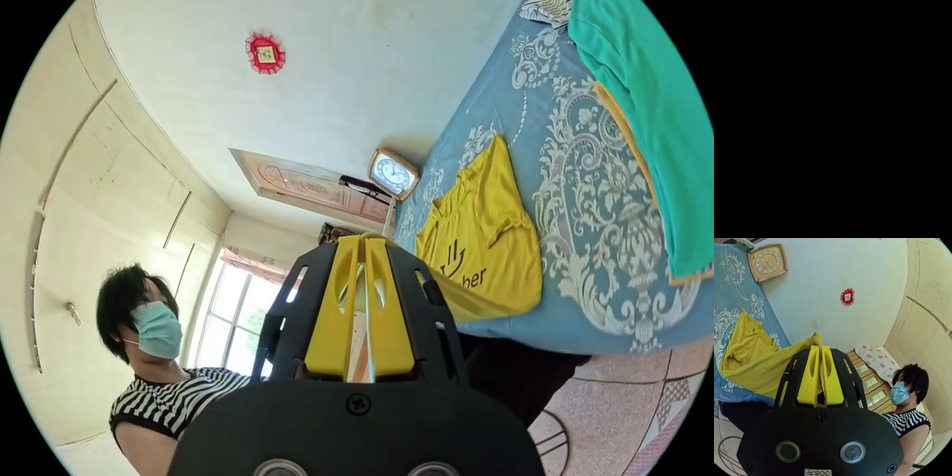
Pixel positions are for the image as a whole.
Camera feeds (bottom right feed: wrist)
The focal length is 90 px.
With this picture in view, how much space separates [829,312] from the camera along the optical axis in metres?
1.541

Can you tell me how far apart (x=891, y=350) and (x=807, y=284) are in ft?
12.528

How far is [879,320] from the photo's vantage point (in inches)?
91.25

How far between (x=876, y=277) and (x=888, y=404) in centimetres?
300.3

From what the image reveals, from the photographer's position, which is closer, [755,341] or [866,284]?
[755,341]

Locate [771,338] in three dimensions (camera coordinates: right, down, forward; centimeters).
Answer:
(-68.0, -19.9, 83.2)

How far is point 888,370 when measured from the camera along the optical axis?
241.5 cm

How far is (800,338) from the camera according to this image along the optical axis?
5.620 ft

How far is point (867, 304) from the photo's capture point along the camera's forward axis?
5.633ft

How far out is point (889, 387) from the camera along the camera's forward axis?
7.477 ft

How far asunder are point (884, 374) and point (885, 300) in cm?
196.0

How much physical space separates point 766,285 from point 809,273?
0.624 meters

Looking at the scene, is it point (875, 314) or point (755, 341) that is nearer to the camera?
point (755, 341)

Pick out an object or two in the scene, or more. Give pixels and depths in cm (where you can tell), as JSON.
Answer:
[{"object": "clock", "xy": [767, 262]}, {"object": "yellow short sleeve shirt", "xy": [752, 352], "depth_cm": 45.1}]

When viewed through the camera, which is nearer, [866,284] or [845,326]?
[866,284]

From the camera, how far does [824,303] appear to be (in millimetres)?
1355

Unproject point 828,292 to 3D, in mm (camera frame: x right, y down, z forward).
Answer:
(-49, -1036, 1216)

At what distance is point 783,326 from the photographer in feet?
4.432
